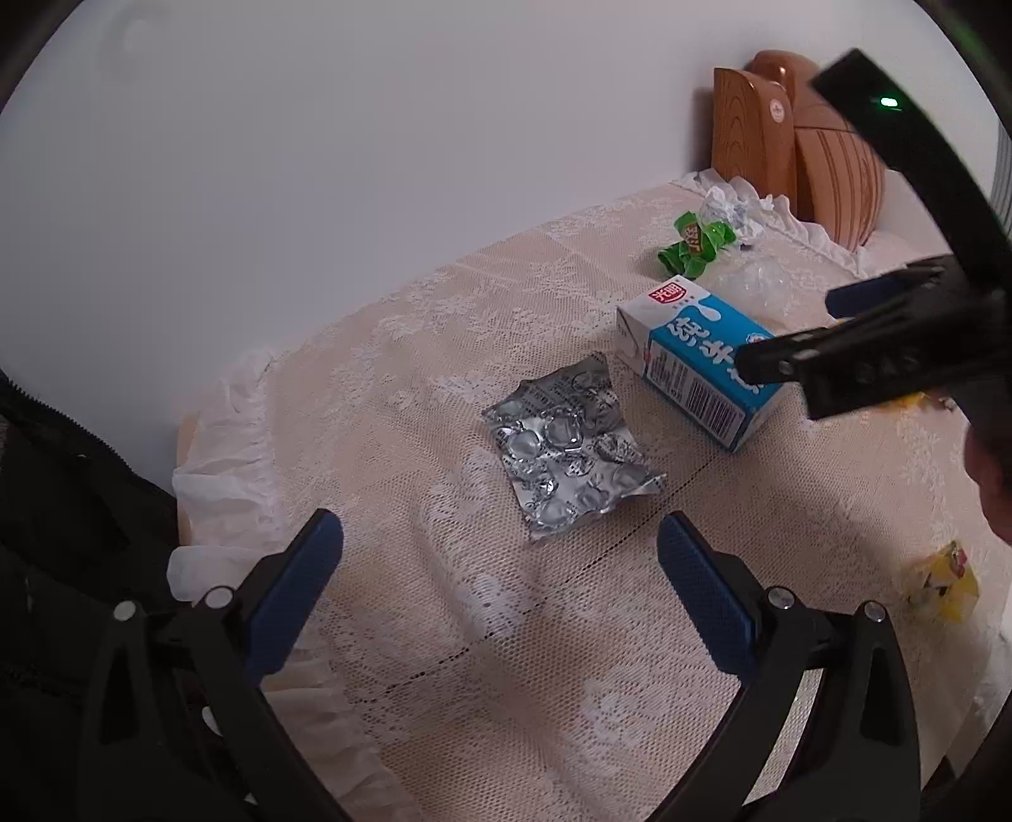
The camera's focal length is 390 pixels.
From the image, the width of the silver blister pack @ (574, 460) is estimated at 71 millimetres.
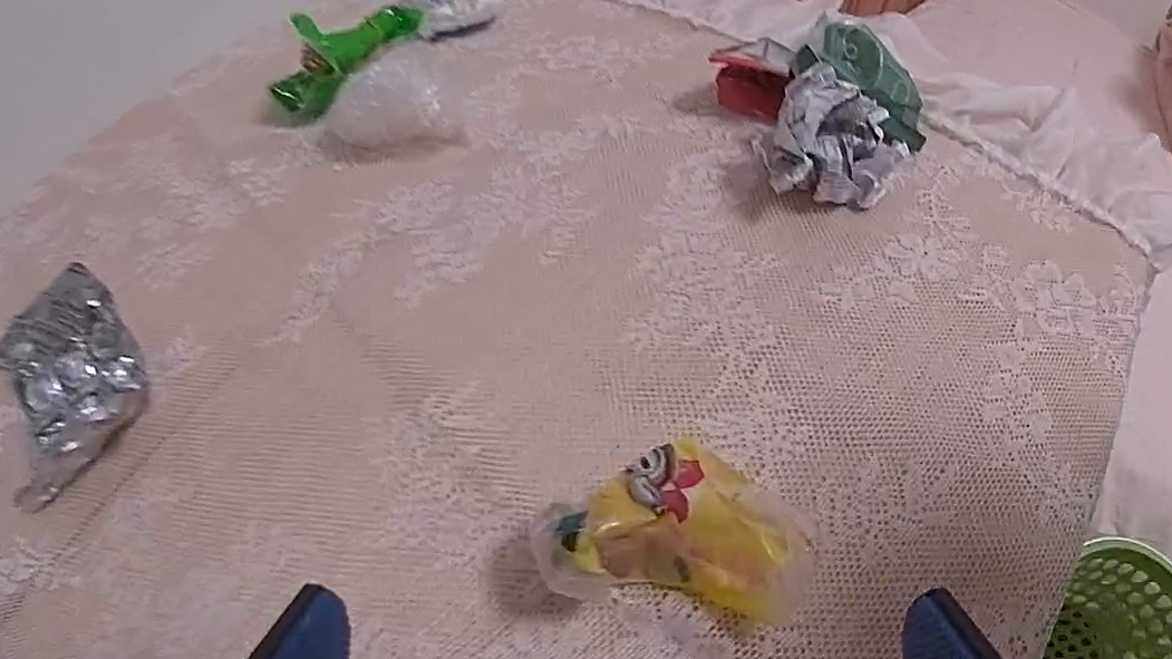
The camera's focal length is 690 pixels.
From the image, the width of the yellow snack wrapper @ (683, 521) is estimated at 42 millimetres.
